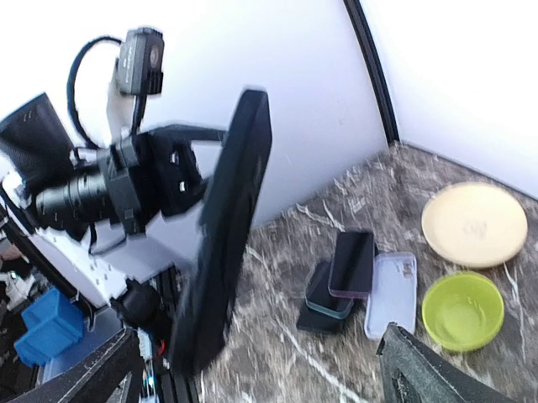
In photo terms, if a rope tied to the lavender phone case near x=392, y=294 is pulled leftwards, does the lavender phone case near x=392, y=294 move away from the centre or toward the centre?
[A] toward the centre
[B] away from the centre
A
To approach the lavender phone case near x=392, y=294, should a gripper at the image's centre head left or right in the picture?
[A] left
[B] right
B
